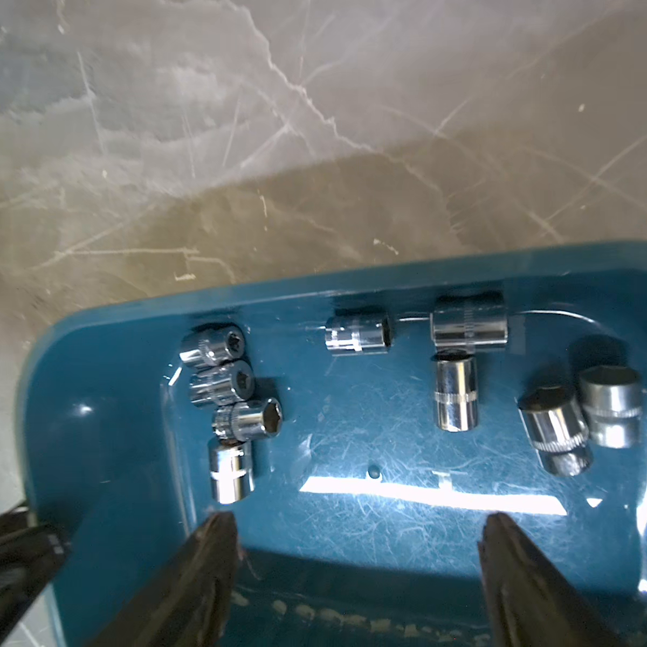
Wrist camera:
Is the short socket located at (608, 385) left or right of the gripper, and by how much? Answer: Right by 8.8 cm.
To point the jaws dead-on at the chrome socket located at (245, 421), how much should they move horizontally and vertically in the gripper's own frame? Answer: Left by 4.7 cm, down by 2.2 cm.
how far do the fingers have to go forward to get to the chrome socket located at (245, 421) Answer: 6.6 cm.
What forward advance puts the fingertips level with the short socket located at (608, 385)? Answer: 4.0 cm.
